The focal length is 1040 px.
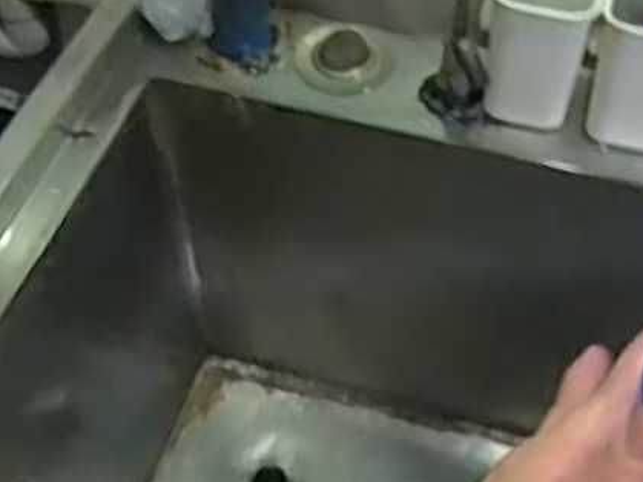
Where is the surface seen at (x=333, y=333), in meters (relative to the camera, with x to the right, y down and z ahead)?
(0.013, 0.089, 1.023)

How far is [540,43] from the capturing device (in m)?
0.652

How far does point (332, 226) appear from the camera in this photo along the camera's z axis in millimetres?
997

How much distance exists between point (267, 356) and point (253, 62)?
0.357 meters

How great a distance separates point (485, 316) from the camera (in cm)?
100.0

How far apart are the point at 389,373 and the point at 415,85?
14.29 inches

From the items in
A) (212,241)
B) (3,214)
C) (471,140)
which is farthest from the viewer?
(212,241)

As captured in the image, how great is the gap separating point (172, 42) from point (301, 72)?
9.6cm

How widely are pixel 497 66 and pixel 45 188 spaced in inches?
12.11

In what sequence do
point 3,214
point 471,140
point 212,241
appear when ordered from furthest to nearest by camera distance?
point 212,241, point 471,140, point 3,214

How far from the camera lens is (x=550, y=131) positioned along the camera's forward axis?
0.715 meters

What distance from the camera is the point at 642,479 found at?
30.2 centimetres

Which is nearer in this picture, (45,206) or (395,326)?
(45,206)

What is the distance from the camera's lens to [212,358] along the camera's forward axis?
1032 millimetres

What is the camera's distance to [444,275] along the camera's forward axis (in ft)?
3.281

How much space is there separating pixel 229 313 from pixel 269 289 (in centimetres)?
4.4

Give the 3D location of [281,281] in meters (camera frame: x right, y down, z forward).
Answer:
(-0.037, 0.038, 1.008)

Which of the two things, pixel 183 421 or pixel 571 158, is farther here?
pixel 183 421

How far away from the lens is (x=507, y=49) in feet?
2.181

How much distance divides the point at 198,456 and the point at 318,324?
0.163 m

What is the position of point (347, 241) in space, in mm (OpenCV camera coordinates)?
(26, 0, 1001)

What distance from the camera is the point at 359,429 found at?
3.318 ft

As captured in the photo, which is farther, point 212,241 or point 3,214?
point 212,241
